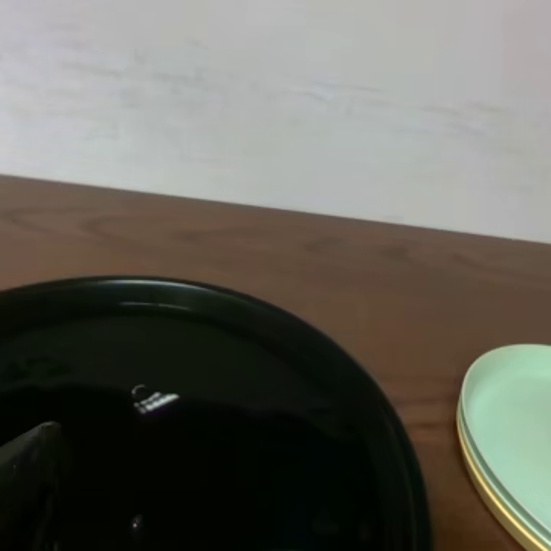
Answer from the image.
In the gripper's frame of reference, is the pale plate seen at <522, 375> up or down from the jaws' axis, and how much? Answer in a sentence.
Move 154 mm down.
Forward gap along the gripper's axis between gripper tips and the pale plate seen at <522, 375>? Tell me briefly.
About 237 mm along the axis.
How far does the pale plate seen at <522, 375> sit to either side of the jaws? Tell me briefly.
165 mm to the right, roughly.
